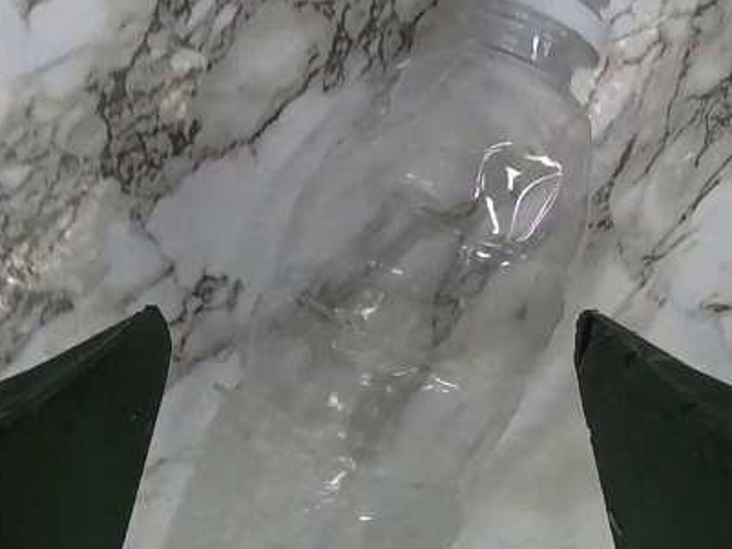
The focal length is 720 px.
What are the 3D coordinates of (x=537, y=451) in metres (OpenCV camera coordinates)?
(0.053, 0.054, 0.218)

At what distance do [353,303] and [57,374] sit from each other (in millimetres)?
95

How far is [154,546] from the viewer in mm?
207

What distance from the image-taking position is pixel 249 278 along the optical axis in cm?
18.8

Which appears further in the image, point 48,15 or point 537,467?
point 537,467

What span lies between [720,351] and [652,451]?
0.434 ft

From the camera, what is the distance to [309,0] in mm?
170

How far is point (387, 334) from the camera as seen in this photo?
0.653 ft

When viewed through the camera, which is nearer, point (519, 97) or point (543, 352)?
point (519, 97)

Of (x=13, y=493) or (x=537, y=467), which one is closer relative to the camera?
(x=13, y=493)

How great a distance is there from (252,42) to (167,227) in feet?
0.165

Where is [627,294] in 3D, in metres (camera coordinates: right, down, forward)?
(0.077, 0.006, 0.207)

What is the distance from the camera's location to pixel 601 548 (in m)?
0.233

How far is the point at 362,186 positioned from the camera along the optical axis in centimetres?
18.6

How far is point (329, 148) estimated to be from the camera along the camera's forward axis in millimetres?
181

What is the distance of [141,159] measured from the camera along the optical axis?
17.5cm

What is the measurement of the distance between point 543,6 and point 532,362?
0.326 feet

